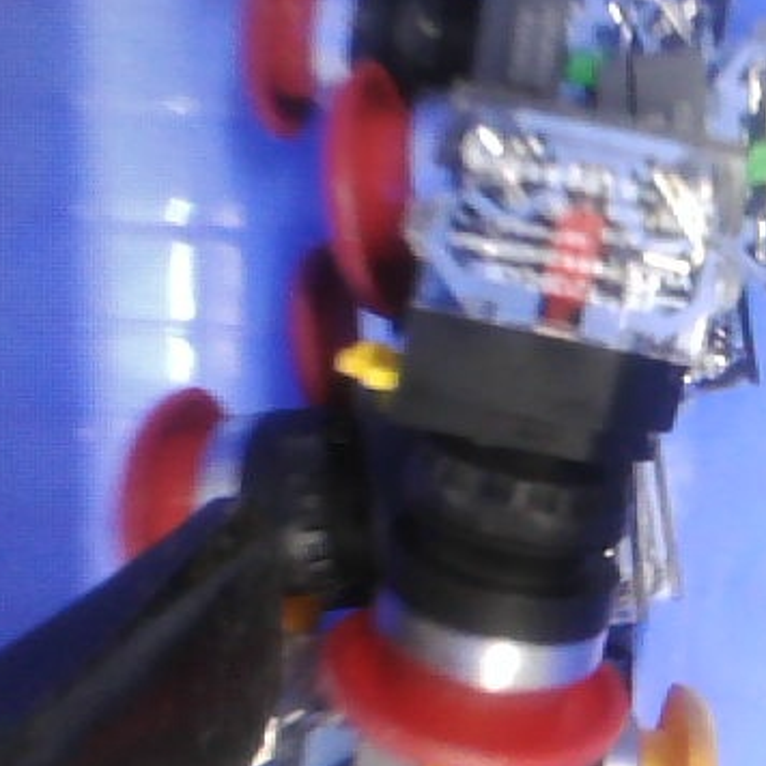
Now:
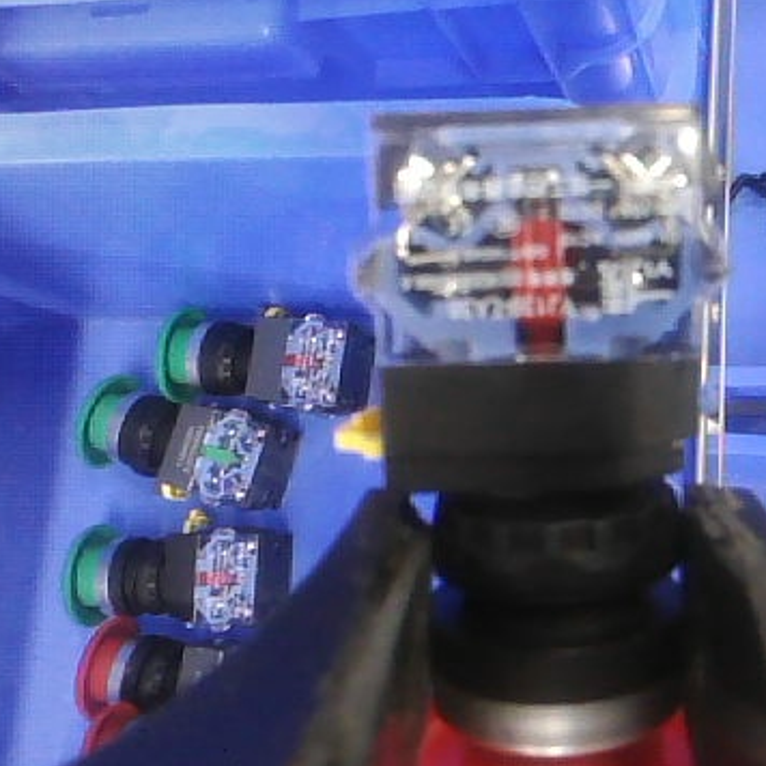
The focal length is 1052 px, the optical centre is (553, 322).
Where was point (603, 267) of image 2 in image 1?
moved
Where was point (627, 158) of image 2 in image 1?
moved
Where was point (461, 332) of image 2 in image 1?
moved
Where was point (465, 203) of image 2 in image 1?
moved
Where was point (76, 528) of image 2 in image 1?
out of view
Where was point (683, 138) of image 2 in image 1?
moved
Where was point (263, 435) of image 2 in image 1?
out of view
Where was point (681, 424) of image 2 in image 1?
on the gripper
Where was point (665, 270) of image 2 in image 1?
moved
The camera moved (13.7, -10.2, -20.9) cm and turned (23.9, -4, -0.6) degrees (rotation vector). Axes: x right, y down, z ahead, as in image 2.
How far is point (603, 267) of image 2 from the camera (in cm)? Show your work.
Match in image 1: it moved, so can't triangulate
Depth ≈ 10.1 cm
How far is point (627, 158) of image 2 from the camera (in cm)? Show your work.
Match in image 1: it moved, so can't triangulate
Depth ≈ 10.1 cm
